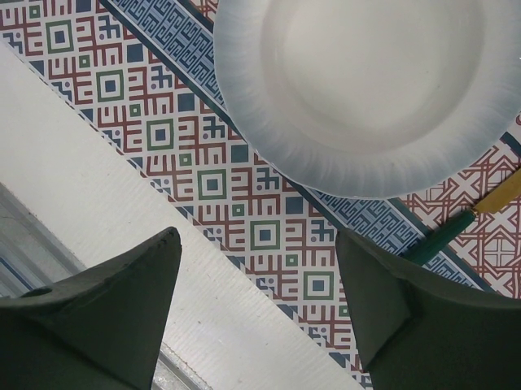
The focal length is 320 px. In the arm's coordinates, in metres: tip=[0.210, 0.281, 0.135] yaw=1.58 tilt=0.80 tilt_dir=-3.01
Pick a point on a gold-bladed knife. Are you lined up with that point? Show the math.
Gold-bladed knife: pixel (501, 195)
Going straight down, the gripper lands at: (277, 205)
Gap right in the picture ≈ 0.171 m
Gap up in the picture ≈ 0.012 m
Picture right, in the arm's axes = (cos(yaw), sin(yaw)) = (cos(1.58), sin(1.58)) = (-0.009, 1.000)
Picture up, in the arm's axes = (-sin(yaw), cos(yaw)) = (-1.000, -0.009)
Move = gap right × picture right + gap up × picture up = 0.171 × (-0.009, 1.000) + 0.012 × (-1.000, -0.009) = (-0.014, 0.171) m
New position = tip + move = (0.210, 0.281) + (-0.014, 0.171) = (0.196, 0.452) m
Length of the move = √((-0.014)² + 0.171²) = 0.172 m
Lined up (within 0.02 m)? 0.172 ≥ 0.02, so no
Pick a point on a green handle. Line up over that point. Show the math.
Green handle: pixel (420, 253)
Going straight down, the gripper lands at: (277, 205)
Gap right in the picture ≈ 0.114 m
Gap up in the picture ≈ -0.035 m
Picture right, in the arm's axes = (cos(yaw), sin(yaw)) = (cos(1.58), sin(1.58)) = (-0.009, 1.000)
Picture up, in the arm's axes = (-sin(yaw), cos(yaw)) = (-1.000, -0.009)
Move = gap right × picture right + gap up × picture up = 0.114 × (-0.009, 1.000) + (-0.035) × (-1.000, -0.009) = (0.034, 0.114) m
New position = tip + move = (0.210, 0.281) + (0.034, 0.114) = (0.244, 0.395) m
Length of the move = √(0.034² + 0.114²) = 0.119 m
Already lined up (within 0.02 m)? 0.119 ≥ 0.02, so no
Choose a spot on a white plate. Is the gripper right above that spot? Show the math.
White plate: pixel (368, 97)
Going straight down, the gripper lands at: (277, 205)
Gap right in the picture ≈ 0.069 m
Gap up in the picture ≈ 0.085 m
Picture right, in the arm's axes = (cos(yaw), sin(yaw)) = (cos(1.58), sin(1.58)) = (-0.009, 1.000)
Picture up, in the arm's axes = (-sin(yaw), cos(yaw)) = (-1.000, -0.009)
Move = gap right × picture right + gap up × picture up = 0.069 × (-0.009, 1.000) + 0.085 × (-1.000, -0.009) = (-0.086, 0.068) m
New position = tip + move = (0.210, 0.281) + (-0.086, 0.068) = (0.124, 0.349) m
Length of the move = √((-0.086)² + 0.068²) = 0.110 m
Lined up (within 0.02 m)? 0.110 ≥ 0.02, so no
